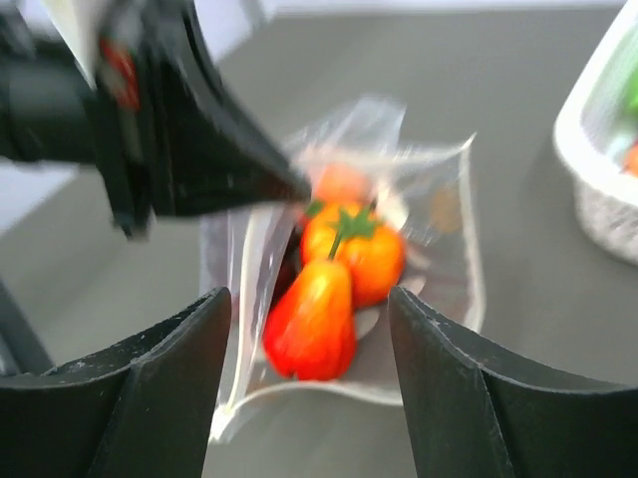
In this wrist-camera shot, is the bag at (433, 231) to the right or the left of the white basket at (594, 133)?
left
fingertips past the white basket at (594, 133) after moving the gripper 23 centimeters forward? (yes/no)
yes
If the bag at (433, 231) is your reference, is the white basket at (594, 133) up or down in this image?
up
